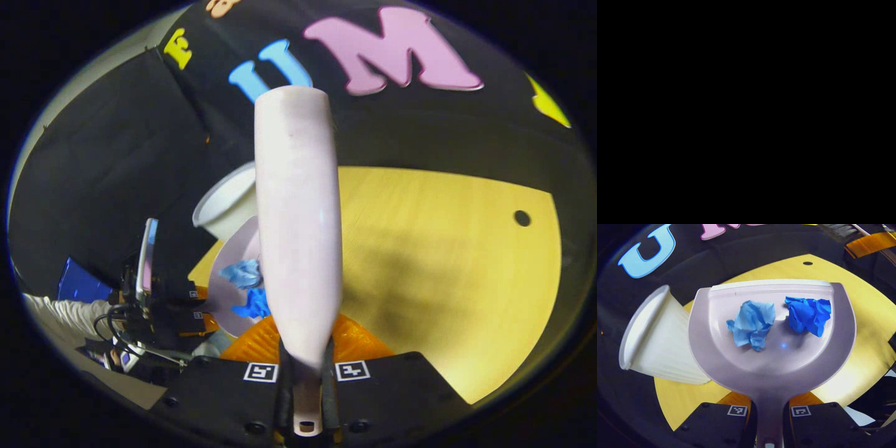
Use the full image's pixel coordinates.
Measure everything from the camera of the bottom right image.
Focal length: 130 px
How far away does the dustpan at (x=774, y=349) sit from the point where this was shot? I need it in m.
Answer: Roughly 0.137 m.
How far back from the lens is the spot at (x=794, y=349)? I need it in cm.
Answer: It's 13.1 cm away.
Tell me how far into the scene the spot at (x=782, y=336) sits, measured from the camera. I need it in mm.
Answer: Roughly 137 mm.
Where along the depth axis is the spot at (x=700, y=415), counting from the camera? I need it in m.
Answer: I'd say 0.064 m.
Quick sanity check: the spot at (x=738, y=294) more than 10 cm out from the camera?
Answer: Yes
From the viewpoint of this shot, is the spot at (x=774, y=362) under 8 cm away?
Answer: No
